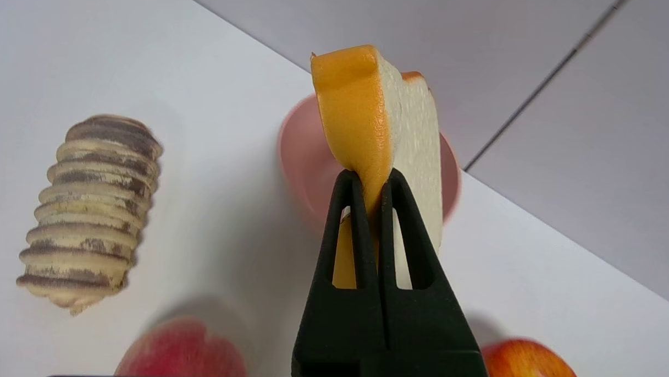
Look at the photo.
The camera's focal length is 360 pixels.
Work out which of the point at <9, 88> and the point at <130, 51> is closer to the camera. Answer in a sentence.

That would be the point at <9, 88>.

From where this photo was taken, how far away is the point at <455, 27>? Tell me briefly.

About 29.4 cm from the camera.

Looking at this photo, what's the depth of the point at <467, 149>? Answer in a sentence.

That's 37.5 cm.

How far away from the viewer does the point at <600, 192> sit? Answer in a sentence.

It's roughly 32.4 cm from the lens.

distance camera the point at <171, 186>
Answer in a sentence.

The depth is 31.8 cm.

